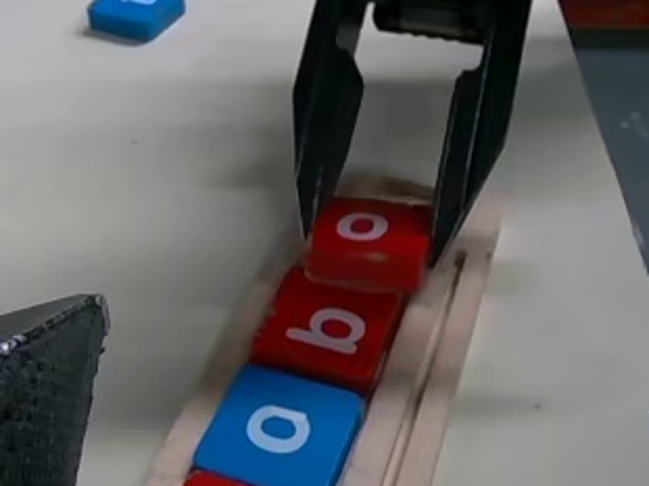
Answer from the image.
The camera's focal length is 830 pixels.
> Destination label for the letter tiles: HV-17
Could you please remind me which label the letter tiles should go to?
HV-17
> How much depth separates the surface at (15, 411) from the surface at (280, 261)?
by 0.163 m
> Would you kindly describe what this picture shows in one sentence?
A black gripper holds a red letter tile at a wooden rack containing other red and blue letter tiles, on a pale surface.
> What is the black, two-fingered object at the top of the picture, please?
A robot or hand-held gripper
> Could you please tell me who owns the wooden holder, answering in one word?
Unknown
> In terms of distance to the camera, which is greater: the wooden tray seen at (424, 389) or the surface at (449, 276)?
The surface at (449, 276) is further away.
